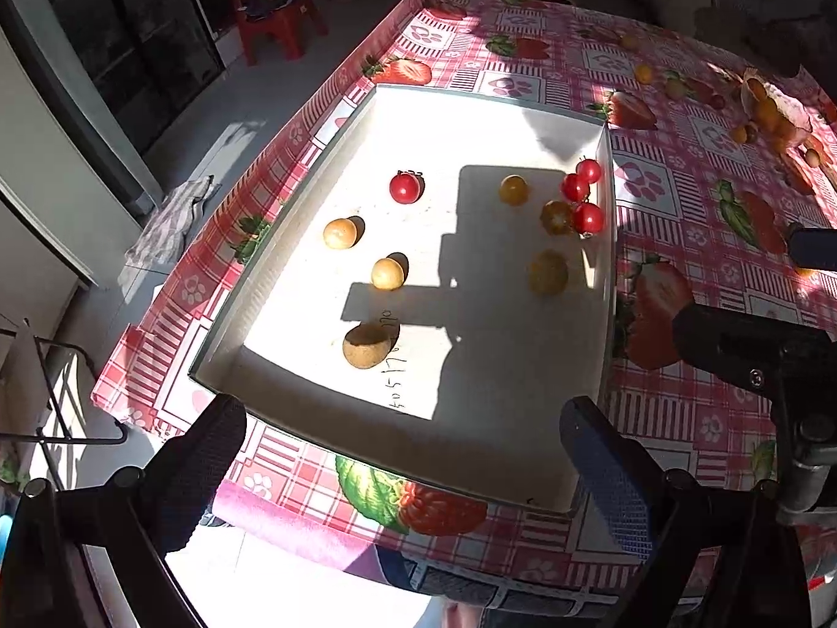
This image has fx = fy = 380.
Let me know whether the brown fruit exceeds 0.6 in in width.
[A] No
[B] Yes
[B] Yes

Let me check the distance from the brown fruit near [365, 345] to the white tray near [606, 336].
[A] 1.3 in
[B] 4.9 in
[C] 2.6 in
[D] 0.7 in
[B] 4.9 in

